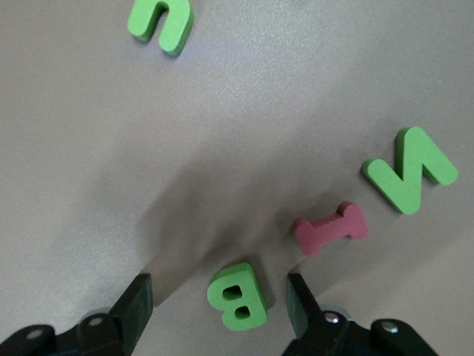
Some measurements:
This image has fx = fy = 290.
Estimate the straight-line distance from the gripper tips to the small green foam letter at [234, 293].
Around 20 mm to the small green foam letter at [234, 293].
